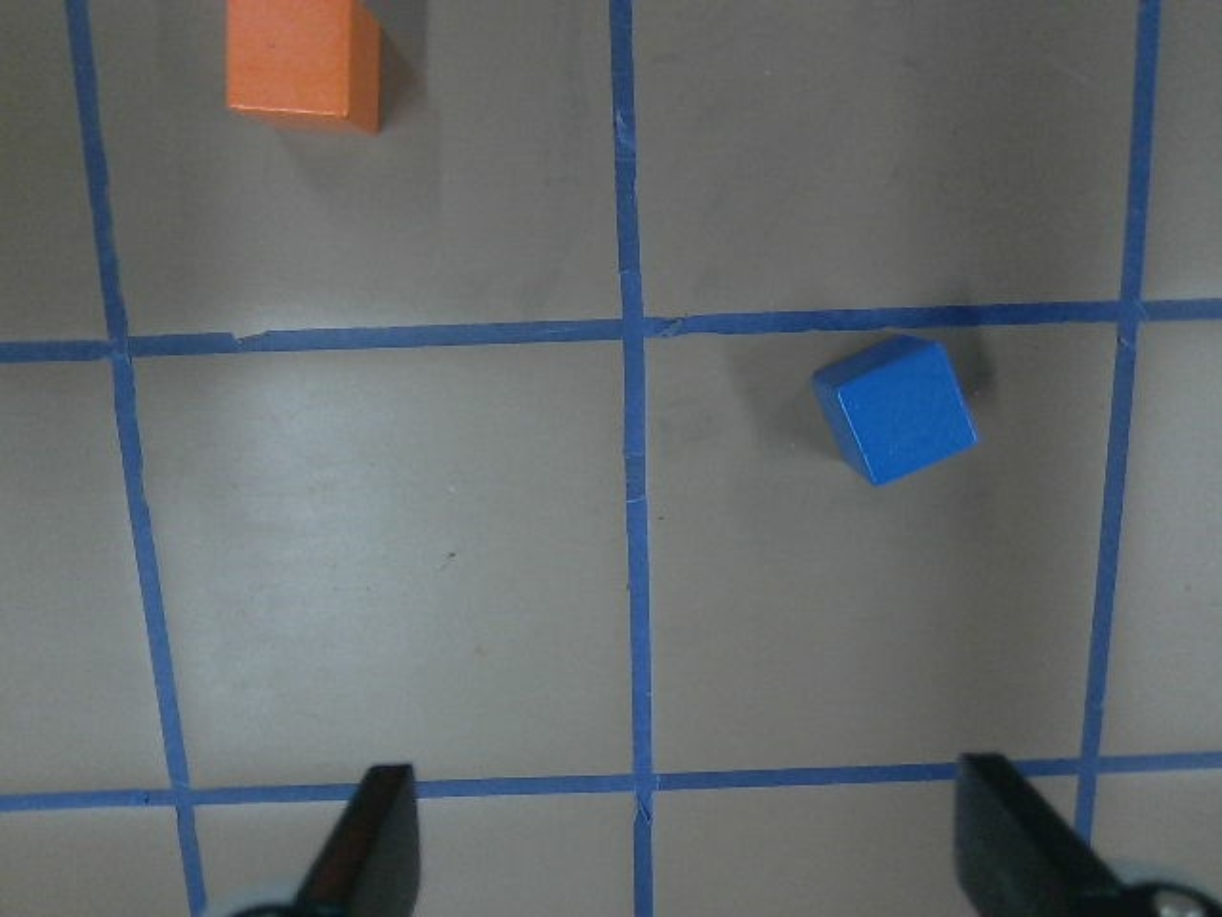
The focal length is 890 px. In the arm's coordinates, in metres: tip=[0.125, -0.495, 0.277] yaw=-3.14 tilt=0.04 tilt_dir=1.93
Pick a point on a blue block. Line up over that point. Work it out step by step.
Blue block: pixel (892, 400)
Where the gripper would land: (636, 500)
Error right in the picture ≈ 0.108 m
Error up in the picture ≈ 0.052 m
Picture right, in the arm's axes = (cos(yaw), sin(yaw)) = (cos(-3.14), sin(-3.14)) = (-1.000, -0.002)
Picture up, in the arm's axes = (-sin(yaw), cos(yaw)) = (0.002, -1.000)
Move = error right · picture right + error up · picture up = 0.108 · (-1.000, -0.002) + 0.052 · (0.002, -1.000) = (-0.108, -0.052) m
Target = tip + move = (0.125, -0.495) + (-0.108, -0.052) = (0.017, -0.547) m
Length of the move = √((-0.108)² + (-0.052)²) = 0.120 m
Lined up already (within 0.02 m)? 0.120 ≥ 0.02, so no
